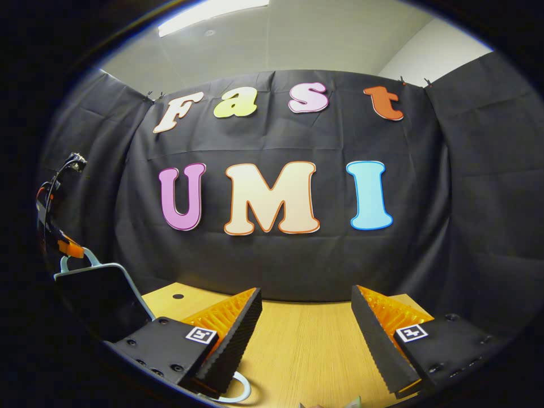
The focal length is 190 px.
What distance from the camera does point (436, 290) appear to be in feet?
1.738

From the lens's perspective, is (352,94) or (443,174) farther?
(352,94)

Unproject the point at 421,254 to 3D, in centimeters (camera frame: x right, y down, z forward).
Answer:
(66.0, 26.2, 57.4)

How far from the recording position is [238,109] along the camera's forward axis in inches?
30.21

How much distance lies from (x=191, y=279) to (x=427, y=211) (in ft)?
3.690

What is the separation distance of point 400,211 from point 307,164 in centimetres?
44.2

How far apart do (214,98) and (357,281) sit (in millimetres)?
1227

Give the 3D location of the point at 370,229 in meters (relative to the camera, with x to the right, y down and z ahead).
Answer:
(0.375, 0.111, 0.615)

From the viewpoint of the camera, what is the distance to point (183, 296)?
0.658 m

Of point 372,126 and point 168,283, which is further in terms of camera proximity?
point 168,283

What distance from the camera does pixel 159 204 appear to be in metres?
0.752

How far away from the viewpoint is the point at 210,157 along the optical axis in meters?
0.737

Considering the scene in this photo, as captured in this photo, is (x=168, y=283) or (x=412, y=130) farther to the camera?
(x=168, y=283)

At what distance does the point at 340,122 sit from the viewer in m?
0.687

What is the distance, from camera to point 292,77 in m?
0.751

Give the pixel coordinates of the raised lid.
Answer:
[98, 300]

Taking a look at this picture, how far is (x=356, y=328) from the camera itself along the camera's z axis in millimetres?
403

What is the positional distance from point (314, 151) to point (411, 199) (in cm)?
47.4
